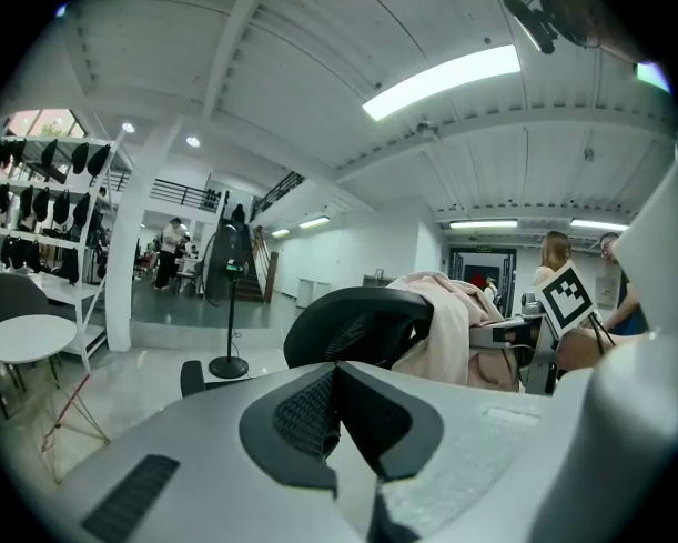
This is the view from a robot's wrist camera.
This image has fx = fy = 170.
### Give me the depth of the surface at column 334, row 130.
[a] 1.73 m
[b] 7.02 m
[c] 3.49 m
[a] 1.73 m

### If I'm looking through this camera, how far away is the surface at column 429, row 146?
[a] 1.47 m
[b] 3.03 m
[a] 1.47 m

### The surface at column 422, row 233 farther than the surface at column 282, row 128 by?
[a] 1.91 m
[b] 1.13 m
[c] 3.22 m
[b] 1.13 m

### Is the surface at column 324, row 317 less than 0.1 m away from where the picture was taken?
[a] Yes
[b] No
[b] No

